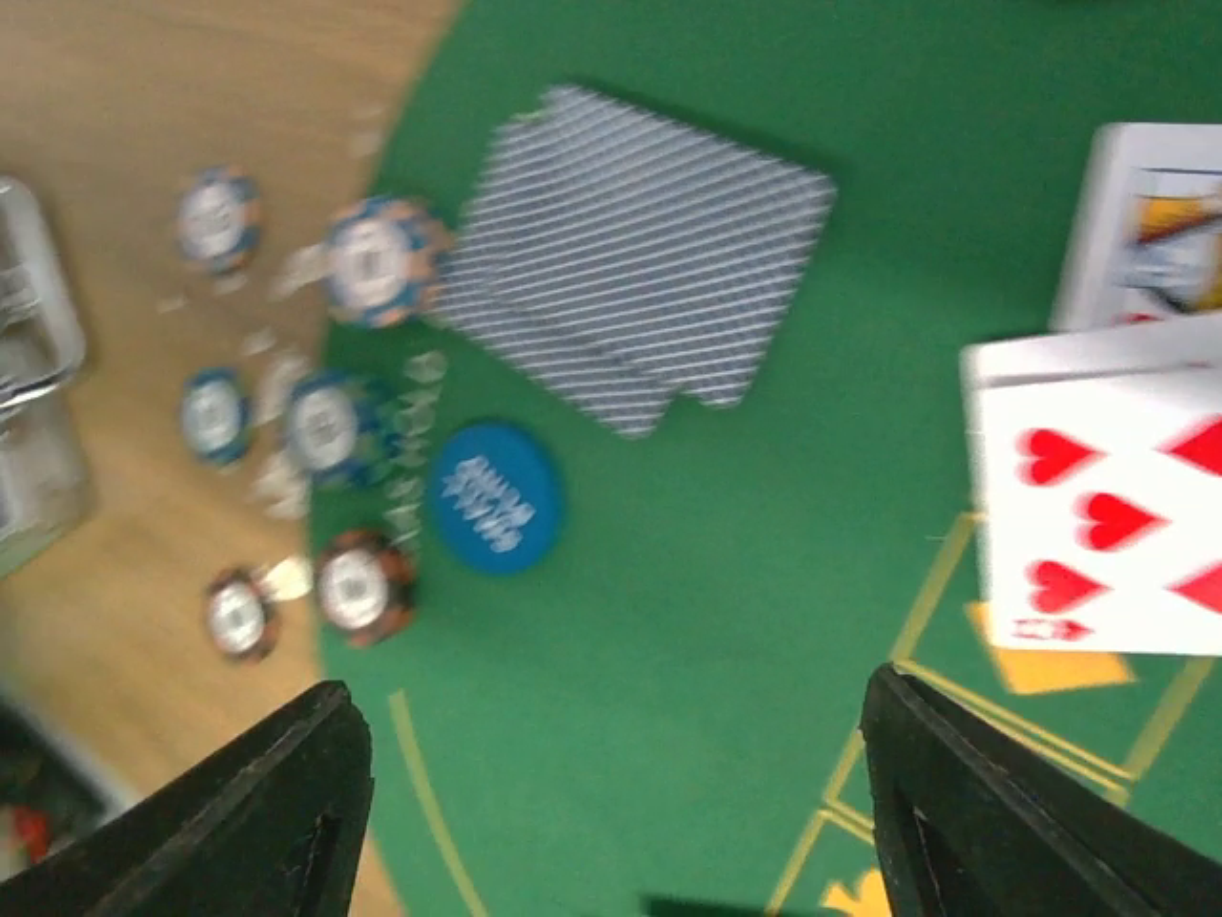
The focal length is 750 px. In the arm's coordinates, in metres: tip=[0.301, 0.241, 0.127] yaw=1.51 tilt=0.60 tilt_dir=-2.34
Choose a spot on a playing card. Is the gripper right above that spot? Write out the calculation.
Playing card: pixel (1142, 258)
Where the gripper would land: (815, 554)
Offset right in the image ~ 0.069 m
Offset up in the image ~ 0.069 m
Image right, in the arm's axes = (cos(yaw), sin(yaw)) = (cos(1.51), sin(1.51)) = (0.061, 0.998)
Image up, in the arm's axes = (-sin(yaw), cos(yaw)) = (-0.998, 0.061)
Move = offset right * image right + offset up * image up = 0.069 * (0.061, 0.998) + 0.069 * (-0.998, 0.061) = (-0.065, 0.073) m
New position = tip + move = (0.301, 0.241) + (-0.065, 0.073) = (0.236, 0.314) m
Length of the move = sqrt((-0.065)**2 + 0.073**2) = 0.098 m
Lined up (within 0.02 m)? 0.098 >= 0.02, so no
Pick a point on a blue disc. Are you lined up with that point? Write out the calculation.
Blue disc: pixel (493, 482)
Where the gripper would land: (815, 554)
Offset right in the image ~ -0.098 m
Offset up in the image ~ 0.016 m
Image right, in the arm's axes = (cos(yaw), sin(yaw)) = (cos(1.51), sin(1.51)) = (0.061, 0.998)
Image up, in the arm's axes = (-sin(yaw), cos(yaw)) = (-0.998, 0.061)
Move = offset right * image right + offset up * image up = -0.098 * (0.061, 0.998) + 0.016 * (-0.998, 0.061) = (-0.022, -0.097) m
New position = tip + move = (0.301, 0.241) + (-0.022, -0.097) = (0.279, 0.144) m
Length of the move = sqrt((-0.022)**2 + (-0.097)**2) = 0.099 m
Lined up (within 0.02 m)? 0.099 >= 0.02, so no
